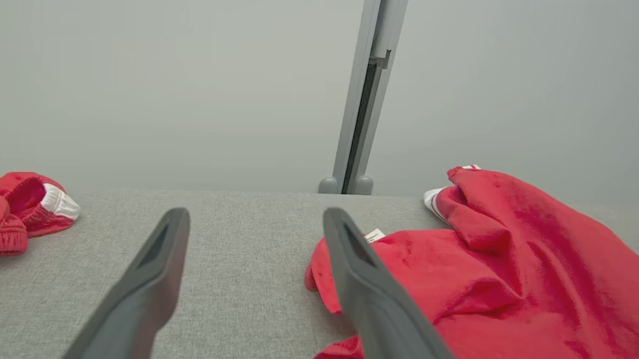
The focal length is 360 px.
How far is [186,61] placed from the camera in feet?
2.018

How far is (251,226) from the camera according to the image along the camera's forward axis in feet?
1.107

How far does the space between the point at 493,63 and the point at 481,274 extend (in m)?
0.643

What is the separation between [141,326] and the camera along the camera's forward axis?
2.51 inches

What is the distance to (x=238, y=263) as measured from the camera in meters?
0.278

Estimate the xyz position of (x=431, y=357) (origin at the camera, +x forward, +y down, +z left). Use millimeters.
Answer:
(61, 31, -20)

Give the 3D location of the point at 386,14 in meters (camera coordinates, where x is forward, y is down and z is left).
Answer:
(0.692, -0.299, -0.119)

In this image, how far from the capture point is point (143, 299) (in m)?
0.068

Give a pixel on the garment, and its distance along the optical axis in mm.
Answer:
[529,320], 236 mm

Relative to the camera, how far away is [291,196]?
0.424 meters

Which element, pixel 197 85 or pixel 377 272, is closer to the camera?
pixel 377 272

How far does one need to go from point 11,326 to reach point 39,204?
119 mm

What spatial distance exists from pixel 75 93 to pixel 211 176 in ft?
0.929

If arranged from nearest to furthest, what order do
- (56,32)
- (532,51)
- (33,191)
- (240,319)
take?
(240,319) < (33,191) < (56,32) < (532,51)

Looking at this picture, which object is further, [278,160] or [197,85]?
[278,160]

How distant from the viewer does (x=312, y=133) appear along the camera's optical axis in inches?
28.46

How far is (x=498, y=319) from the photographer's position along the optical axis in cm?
23.7

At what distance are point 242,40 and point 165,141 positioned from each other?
0.761ft
